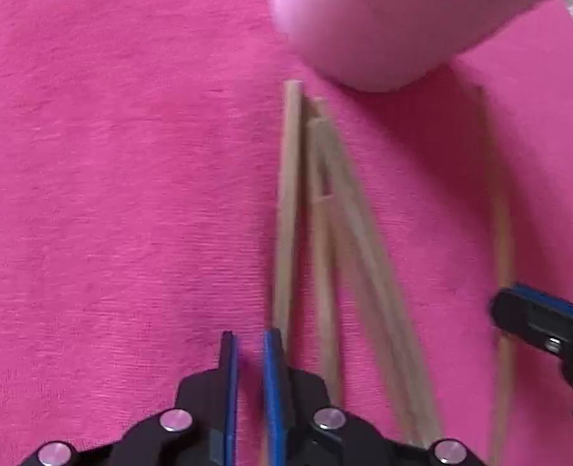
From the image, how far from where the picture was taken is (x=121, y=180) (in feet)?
0.372

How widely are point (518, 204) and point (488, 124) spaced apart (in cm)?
4.3

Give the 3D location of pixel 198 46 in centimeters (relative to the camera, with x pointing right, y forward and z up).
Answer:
(-3.0, 12.5, 6.6)

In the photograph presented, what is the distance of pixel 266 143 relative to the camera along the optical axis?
13.1 cm

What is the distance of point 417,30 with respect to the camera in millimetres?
110

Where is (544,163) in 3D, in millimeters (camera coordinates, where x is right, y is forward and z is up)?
(152, 190, 41)

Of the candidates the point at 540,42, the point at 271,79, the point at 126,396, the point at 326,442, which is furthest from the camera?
the point at 540,42

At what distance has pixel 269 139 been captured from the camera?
0.131 meters

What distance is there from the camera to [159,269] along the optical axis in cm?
11.5

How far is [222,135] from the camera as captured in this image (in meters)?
0.125

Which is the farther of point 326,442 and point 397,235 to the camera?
point 397,235

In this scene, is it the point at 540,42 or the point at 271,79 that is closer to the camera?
the point at 271,79

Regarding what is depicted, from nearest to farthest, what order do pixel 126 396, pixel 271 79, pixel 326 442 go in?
pixel 326 442, pixel 126 396, pixel 271 79

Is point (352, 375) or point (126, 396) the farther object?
point (352, 375)

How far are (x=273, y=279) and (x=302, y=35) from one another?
9.0 centimetres

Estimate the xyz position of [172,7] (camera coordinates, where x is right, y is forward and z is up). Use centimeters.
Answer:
(-4.0, 12.3, 8.4)

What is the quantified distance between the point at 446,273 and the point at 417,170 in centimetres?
4.5

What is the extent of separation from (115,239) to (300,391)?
2.75 inches

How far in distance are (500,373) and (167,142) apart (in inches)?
7.08

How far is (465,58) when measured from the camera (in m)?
0.175

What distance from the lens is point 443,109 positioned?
16.3 cm

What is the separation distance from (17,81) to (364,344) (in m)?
0.156

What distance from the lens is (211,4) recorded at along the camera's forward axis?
129 millimetres
